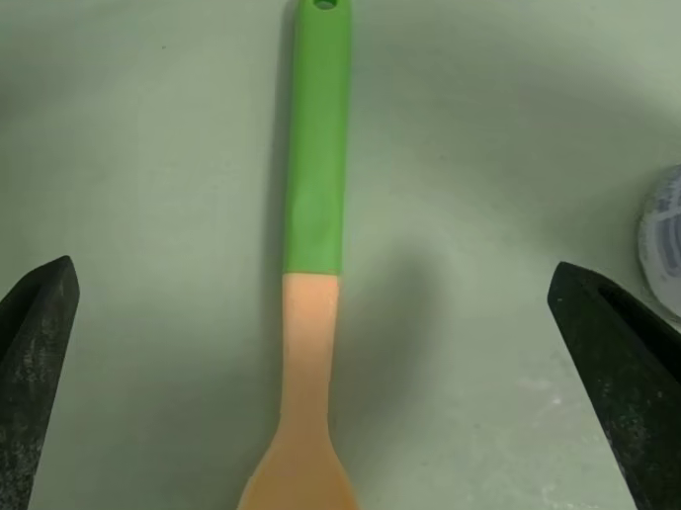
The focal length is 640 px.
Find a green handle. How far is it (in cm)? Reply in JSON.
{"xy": [324, 11], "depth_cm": 16.1}
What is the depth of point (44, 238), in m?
0.171
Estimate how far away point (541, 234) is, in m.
0.168
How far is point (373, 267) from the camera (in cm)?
16.8
